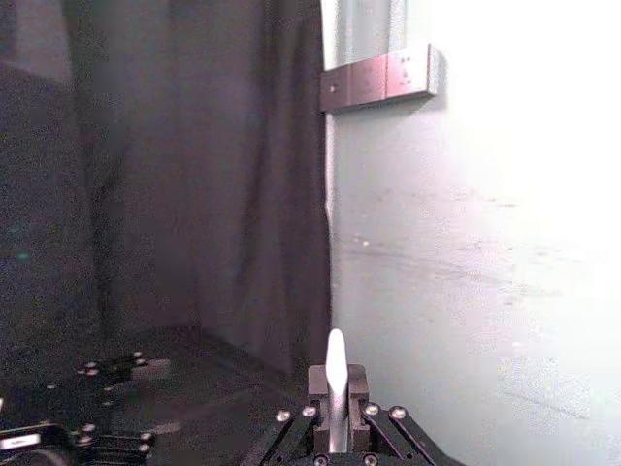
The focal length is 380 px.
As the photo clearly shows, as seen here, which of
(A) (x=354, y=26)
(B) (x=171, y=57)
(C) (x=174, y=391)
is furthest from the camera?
(A) (x=354, y=26)

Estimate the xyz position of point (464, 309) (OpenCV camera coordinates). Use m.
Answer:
(0.286, 0.140, 0.705)

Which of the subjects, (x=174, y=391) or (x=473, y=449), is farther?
(x=473, y=449)

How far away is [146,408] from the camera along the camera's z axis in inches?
20.64

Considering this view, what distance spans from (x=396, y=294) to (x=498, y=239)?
0.24 m

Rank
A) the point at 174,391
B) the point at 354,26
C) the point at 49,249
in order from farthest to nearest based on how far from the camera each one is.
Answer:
the point at 354,26
the point at 49,249
the point at 174,391

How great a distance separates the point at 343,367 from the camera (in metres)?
0.14

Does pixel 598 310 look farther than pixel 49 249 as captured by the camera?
No

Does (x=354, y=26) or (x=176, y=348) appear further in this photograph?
(x=354, y=26)

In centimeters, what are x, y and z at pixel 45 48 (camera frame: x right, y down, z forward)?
(-40.4, -28.4, 57.8)

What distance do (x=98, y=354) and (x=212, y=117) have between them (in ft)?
1.54

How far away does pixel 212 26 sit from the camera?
70.4 cm

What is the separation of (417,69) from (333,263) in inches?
17.95

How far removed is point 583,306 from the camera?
57.4cm

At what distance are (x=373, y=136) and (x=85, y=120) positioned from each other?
0.52 meters

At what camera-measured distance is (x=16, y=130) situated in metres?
0.57

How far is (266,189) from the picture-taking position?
80.5cm

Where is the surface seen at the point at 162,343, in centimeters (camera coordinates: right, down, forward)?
(-26.4, 19.6, 68.1)

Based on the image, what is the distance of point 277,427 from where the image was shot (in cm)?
11.8

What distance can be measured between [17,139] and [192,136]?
0.27 meters

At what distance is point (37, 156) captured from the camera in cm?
59.2

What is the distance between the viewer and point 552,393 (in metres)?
0.62

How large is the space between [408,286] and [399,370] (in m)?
0.19
